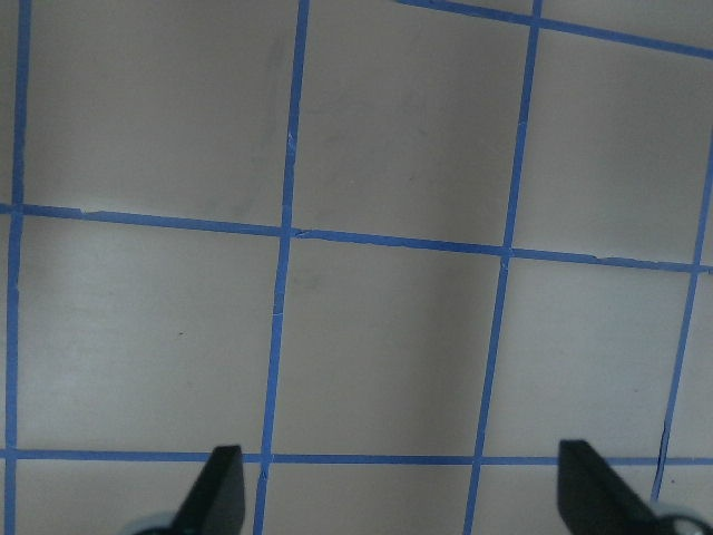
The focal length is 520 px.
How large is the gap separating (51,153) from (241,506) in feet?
1.45

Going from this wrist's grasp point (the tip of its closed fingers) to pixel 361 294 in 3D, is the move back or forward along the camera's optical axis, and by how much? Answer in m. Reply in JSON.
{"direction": "forward", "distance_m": 0.373}

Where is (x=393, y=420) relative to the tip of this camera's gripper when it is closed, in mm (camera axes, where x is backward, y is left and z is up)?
(-397, -26, -107)

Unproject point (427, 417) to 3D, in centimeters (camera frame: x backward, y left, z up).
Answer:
(-56.3, -7.4, -16.3)

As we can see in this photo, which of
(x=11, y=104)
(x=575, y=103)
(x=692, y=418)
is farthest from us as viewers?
(x=692, y=418)

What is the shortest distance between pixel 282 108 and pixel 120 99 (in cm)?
14.6

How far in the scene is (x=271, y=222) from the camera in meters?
0.51

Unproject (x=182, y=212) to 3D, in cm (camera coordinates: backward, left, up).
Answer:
(-49.5, 16.9, 5.3)

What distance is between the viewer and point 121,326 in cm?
49.9

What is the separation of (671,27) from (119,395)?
2.251 ft

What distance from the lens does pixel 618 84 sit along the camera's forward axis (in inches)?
21.60

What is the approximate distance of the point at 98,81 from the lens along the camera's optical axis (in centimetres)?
46.8

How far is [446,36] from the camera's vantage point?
0.51 metres

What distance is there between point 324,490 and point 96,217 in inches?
14.20

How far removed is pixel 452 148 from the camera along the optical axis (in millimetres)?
529

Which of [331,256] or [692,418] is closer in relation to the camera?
[331,256]

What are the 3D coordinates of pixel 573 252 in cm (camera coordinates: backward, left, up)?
(-56.6, -23.4, 1.6)

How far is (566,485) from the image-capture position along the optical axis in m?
0.14

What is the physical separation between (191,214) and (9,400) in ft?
0.81

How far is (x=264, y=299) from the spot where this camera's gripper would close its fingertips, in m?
0.37

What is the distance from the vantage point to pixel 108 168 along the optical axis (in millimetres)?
479

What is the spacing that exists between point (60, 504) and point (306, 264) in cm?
34.1

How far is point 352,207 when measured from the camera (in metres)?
0.52

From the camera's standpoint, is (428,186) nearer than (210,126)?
No

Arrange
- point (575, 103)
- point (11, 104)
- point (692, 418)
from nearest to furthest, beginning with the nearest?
point (11, 104) < point (575, 103) < point (692, 418)

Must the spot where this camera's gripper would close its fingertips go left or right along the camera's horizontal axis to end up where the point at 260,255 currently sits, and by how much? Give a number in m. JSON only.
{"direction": "left", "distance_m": 0.109}
